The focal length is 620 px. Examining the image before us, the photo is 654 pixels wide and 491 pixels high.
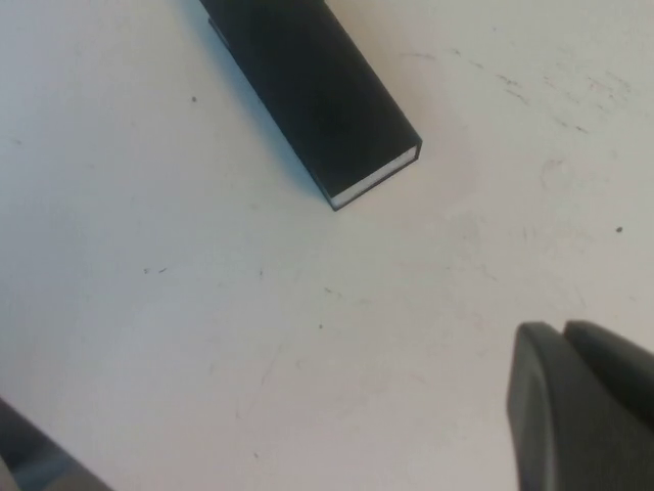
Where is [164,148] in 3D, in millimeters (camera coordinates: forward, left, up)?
(453, 117, 80)

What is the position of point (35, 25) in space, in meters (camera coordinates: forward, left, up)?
(0.479, 0.222, 0.179)

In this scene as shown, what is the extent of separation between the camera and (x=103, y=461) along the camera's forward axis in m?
0.423

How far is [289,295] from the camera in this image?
425 millimetres

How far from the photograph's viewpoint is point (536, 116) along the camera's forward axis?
0.418 m

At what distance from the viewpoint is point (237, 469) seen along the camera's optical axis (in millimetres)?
411

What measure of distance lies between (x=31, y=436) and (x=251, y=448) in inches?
6.15

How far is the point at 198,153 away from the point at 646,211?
30.4 centimetres

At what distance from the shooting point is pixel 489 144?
42.0cm

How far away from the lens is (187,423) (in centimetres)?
42.0

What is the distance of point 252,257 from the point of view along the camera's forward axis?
433mm

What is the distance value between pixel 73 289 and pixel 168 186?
0.100 m

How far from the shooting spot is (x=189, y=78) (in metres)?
0.457

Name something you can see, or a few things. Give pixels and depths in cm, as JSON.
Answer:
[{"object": "case", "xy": [312, 86], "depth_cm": 40.0}]

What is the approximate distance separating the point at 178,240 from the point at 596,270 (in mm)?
282
